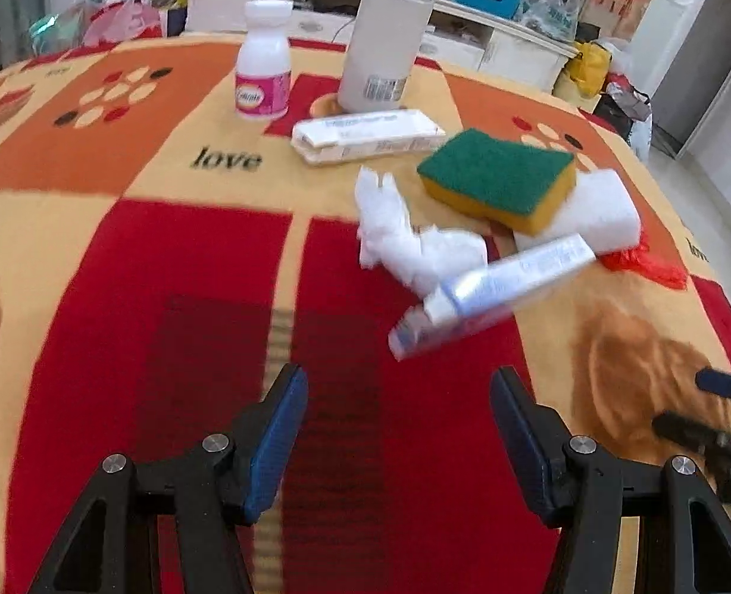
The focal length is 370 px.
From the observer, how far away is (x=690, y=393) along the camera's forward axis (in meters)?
0.191

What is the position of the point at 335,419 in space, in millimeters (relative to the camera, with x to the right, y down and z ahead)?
(-14, 54, 157)

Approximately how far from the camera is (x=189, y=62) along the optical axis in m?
0.350

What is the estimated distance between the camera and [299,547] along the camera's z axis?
0.122 metres

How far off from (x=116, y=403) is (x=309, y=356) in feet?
0.328

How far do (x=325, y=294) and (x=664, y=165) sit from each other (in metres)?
3.036

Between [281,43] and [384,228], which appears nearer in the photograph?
[384,228]

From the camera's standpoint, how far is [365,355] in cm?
17.8

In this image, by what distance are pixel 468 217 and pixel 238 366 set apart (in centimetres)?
18.4

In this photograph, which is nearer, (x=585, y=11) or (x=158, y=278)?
(x=158, y=278)

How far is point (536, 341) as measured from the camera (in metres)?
0.199

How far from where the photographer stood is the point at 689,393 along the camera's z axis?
19.1cm

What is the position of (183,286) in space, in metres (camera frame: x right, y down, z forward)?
(-0.099, -0.005, 0.182)

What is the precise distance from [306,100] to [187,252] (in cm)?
21.2

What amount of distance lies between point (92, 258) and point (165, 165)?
0.094 meters

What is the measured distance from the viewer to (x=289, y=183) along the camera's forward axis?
241mm

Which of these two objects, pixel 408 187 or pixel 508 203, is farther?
pixel 408 187

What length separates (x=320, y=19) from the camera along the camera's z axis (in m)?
1.315

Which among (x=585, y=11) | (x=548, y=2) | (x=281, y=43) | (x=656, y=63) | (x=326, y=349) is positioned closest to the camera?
(x=326, y=349)

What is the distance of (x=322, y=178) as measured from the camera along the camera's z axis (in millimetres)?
249

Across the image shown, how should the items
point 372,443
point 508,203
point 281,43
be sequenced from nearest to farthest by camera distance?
point 372,443
point 508,203
point 281,43

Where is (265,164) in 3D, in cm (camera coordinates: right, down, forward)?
(-7.5, -9.5, 24.9)

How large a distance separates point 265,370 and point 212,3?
1.886 m
